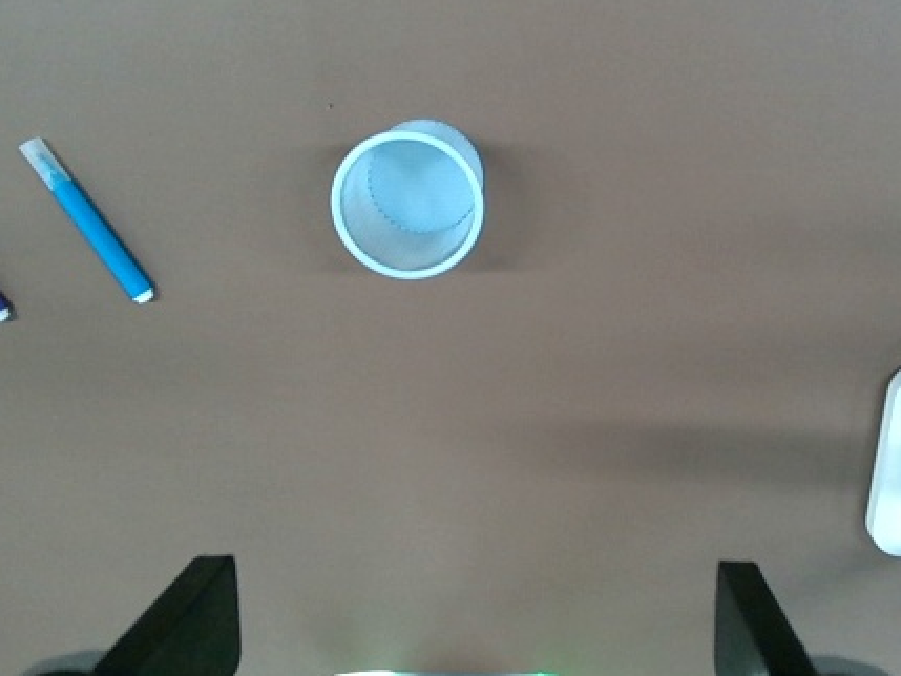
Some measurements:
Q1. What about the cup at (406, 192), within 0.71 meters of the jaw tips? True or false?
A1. True

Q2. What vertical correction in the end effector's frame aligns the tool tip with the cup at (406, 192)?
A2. Up: 0.077 meters

